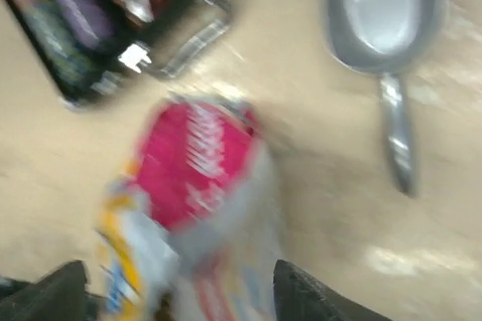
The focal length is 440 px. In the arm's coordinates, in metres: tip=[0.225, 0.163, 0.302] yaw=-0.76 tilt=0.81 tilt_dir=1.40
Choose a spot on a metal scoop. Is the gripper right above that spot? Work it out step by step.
Metal scoop: pixel (385, 3)
Spot straight below the gripper: (341, 202)
Gap right in the picture: about 0.028 m
Gap up in the picture: about 0.162 m
Picture right, in the arm's axes = (cos(yaw), sin(yaw)) = (cos(-0.76), sin(-0.76)) = (0.725, -0.689)
Picture up, in the arm's axes = (-sin(yaw), cos(yaw)) = (0.689, 0.725)
Move = gap right * picture right + gap up * picture up = 0.028 * (0.725, -0.689) + 0.162 * (0.689, 0.725) = (0.132, 0.098) m
New position = tip + move = (0.225, 0.163) + (0.132, 0.098) = (0.357, 0.261) m
Length of the move = sqrt(0.132^2 + 0.098^2) = 0.164 m
Lined up (within 0.02 m)? 0.164 >= 0.02, so no
